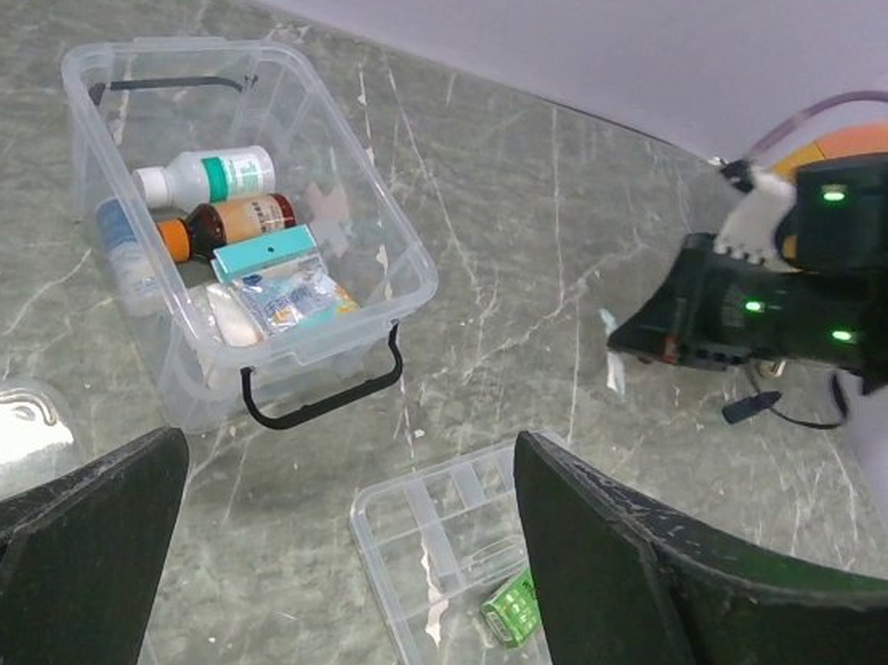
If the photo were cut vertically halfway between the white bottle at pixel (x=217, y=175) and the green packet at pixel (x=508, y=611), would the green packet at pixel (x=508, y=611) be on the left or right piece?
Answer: right
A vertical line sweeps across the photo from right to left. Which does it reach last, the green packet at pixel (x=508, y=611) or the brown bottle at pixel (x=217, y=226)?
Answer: the brown bottle
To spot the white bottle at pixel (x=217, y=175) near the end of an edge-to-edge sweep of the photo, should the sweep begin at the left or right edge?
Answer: right
